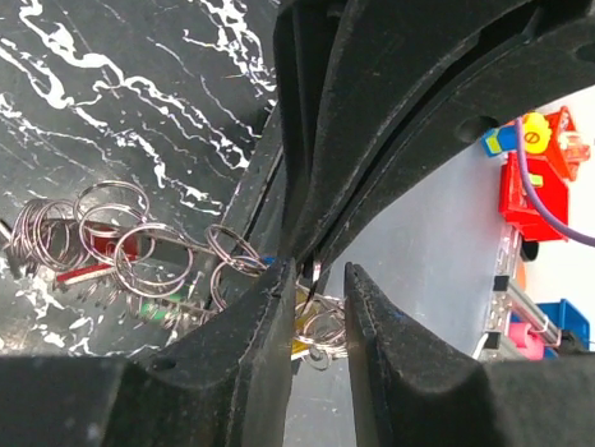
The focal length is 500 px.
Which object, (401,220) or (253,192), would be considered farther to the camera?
(401,220)

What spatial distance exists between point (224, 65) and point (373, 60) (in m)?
0.452

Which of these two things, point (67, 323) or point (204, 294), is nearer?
point (67, 323)

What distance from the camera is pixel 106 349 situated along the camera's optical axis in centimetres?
40.5

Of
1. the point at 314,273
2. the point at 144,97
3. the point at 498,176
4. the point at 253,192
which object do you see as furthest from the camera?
the point at 498,176

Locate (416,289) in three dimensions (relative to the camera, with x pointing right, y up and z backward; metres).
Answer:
(0.171, -0.093, -0.708)

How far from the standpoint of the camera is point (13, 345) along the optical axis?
14.22 inches

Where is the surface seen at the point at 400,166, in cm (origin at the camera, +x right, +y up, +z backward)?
(2.5, 1.4, -11.9)

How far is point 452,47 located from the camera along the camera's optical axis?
0.082 m

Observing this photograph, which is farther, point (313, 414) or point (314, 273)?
point (313, 414)

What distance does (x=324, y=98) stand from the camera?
0.104 m

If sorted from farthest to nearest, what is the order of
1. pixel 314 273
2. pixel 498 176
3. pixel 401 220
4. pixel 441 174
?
1. pixel 498 176
2. pixel 441 174
3. pixel 401 220
4. pixel 314 273

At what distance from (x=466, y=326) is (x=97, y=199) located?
606 millimetres

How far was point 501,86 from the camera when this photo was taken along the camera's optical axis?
0.092 meters

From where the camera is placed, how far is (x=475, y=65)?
8.8cm

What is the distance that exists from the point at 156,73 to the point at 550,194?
869 mm

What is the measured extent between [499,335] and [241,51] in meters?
0.616

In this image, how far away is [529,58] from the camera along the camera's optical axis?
3.20 inches

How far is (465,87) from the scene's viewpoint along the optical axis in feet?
0.308

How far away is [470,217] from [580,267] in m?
1.832

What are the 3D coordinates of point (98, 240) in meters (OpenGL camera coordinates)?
(-0.159, -0.014, -0.409)

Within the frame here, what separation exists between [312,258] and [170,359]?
3.12 inches

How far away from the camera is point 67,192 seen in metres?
0.396
